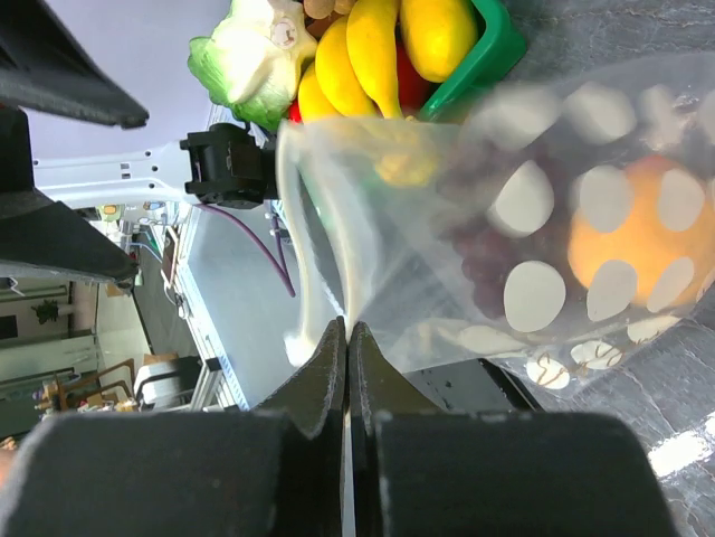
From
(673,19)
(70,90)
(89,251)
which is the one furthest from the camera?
(673,19)

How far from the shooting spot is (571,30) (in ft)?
1.00

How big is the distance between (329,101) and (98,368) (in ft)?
16.59

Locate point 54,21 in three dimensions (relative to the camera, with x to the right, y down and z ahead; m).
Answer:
(-0.110, -0.090, 0.157)

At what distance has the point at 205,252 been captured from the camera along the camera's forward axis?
87.6 centimetres

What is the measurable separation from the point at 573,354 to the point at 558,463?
0.31 meters

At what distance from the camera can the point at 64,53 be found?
0.509ft

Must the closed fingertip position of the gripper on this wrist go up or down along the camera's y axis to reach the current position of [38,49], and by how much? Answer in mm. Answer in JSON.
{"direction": "up", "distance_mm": 97}

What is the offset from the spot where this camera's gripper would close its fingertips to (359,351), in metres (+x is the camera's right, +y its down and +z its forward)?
(0.003, 0.000, -0.037)

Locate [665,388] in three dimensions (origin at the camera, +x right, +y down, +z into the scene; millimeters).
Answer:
(202, 77, 281)

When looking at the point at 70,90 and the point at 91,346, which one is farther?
the point at 91,346

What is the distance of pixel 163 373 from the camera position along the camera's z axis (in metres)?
3.06

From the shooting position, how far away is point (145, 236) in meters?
1.26

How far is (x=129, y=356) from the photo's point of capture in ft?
14.98

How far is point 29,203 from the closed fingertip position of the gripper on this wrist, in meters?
0.16

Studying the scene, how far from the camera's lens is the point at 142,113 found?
0.15 meters

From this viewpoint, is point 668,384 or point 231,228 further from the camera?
point 231,228

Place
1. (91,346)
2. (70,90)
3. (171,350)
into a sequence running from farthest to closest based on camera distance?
(91,346) > (171,350) > (70,90)

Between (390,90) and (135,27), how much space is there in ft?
1.69

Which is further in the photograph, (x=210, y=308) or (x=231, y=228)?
(x=210, y=308)

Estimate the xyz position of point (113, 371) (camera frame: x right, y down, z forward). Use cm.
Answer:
(-251.5, 106.2, 450.0)

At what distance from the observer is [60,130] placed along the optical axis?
2.187 ft

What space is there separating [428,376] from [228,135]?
0.33 metres

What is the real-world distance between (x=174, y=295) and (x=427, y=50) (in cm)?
90.7

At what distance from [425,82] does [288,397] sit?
326 mm

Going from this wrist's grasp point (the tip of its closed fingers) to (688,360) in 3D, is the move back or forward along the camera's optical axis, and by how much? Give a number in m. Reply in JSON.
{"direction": "forward", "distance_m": 0.121}

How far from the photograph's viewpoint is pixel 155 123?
29.48 inches
